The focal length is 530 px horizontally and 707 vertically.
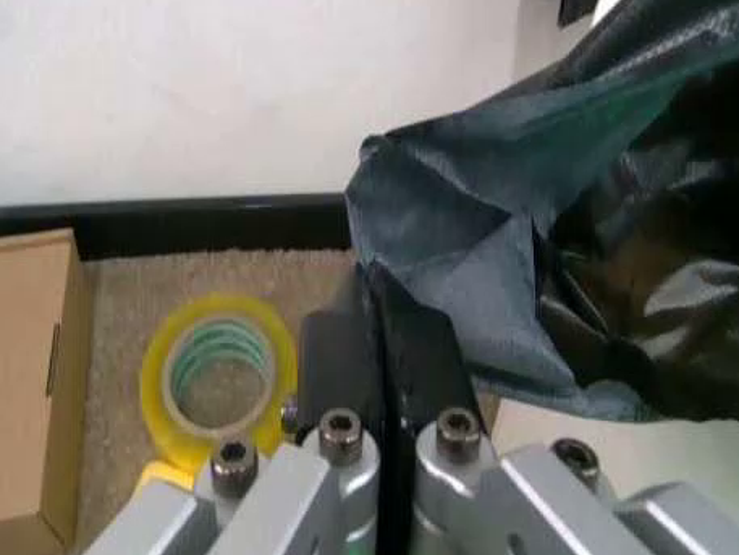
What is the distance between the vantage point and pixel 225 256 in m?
0.494

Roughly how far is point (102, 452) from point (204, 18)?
0.860 ft

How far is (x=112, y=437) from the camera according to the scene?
15.66 inches

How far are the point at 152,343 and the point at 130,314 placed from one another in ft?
0.237

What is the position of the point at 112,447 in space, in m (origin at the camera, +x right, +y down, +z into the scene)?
(-0.203, 0.101, 0.394)

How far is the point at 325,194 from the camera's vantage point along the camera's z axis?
0.488 metres

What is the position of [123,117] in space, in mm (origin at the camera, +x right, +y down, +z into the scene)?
(-200, -98, 412)

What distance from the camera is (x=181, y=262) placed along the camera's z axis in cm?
48.7

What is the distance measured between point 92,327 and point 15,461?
134 millimetres

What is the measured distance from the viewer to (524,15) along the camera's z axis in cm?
41.5

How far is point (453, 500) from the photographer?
0.281ft

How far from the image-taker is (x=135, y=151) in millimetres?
432

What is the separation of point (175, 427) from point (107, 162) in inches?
7.52

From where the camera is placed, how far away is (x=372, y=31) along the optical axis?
0.404 meters

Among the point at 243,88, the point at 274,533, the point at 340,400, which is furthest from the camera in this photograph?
the point at 243,88

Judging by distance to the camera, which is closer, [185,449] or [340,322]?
[340,322]

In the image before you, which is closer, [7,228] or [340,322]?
[340,322]
